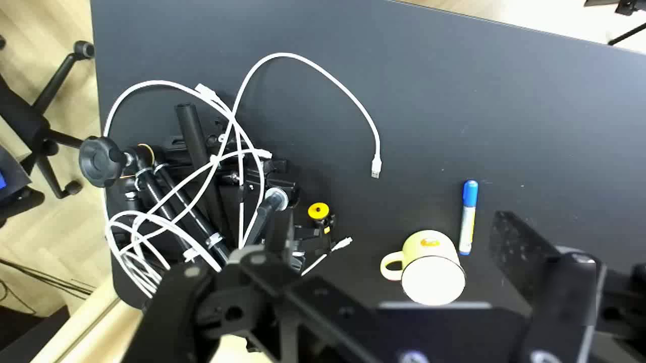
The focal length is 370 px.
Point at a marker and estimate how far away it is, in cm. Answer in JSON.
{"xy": [470, 192], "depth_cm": 56.6}
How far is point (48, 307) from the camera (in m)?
2.080
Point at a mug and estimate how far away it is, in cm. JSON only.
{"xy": [431, 278], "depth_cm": 52.2}
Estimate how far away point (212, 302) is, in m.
0.108
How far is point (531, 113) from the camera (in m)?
0.521
